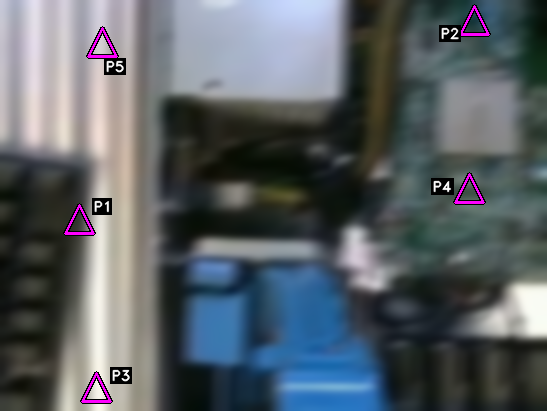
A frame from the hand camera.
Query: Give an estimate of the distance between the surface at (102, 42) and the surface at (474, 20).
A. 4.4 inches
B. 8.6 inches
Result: B
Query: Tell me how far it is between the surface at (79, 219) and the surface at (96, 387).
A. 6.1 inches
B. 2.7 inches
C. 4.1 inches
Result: C
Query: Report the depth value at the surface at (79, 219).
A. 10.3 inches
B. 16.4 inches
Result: B
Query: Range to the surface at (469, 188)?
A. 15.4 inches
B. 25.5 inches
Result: A
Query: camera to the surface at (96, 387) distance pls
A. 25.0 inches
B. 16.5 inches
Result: B
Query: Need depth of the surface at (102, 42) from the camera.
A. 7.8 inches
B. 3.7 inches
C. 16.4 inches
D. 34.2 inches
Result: C
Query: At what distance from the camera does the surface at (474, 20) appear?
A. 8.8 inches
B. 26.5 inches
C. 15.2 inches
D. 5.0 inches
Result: C
